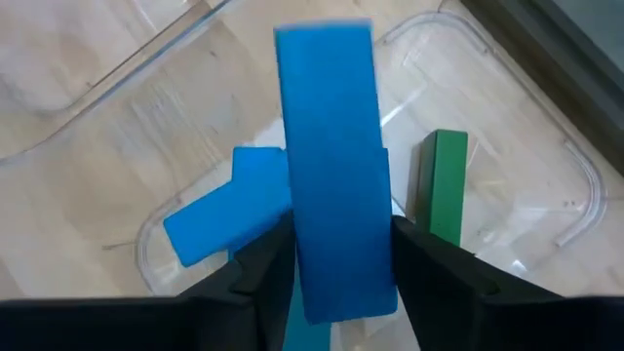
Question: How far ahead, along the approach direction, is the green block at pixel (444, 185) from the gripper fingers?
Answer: That'd be 3.8 cm.

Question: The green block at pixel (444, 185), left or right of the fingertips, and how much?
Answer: 4.9 cm to the right, more or less.

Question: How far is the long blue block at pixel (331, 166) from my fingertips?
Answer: Around 2.7 cm, I'd say.

